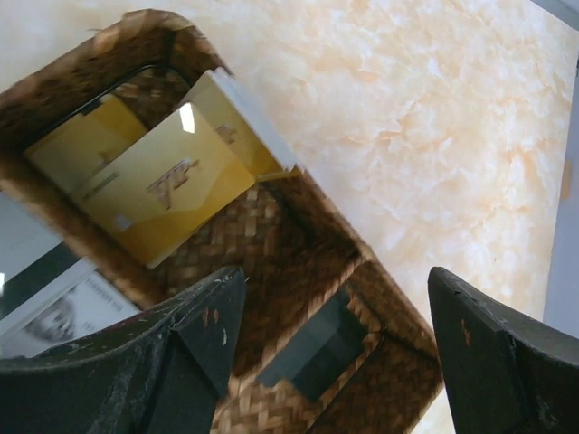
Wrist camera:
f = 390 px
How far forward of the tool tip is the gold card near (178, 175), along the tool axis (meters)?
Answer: 0.074 m
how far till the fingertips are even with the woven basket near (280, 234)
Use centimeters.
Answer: 8.9 cm
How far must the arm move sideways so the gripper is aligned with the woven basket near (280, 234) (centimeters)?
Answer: left: 4.0 cm
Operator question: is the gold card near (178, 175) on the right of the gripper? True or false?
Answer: false
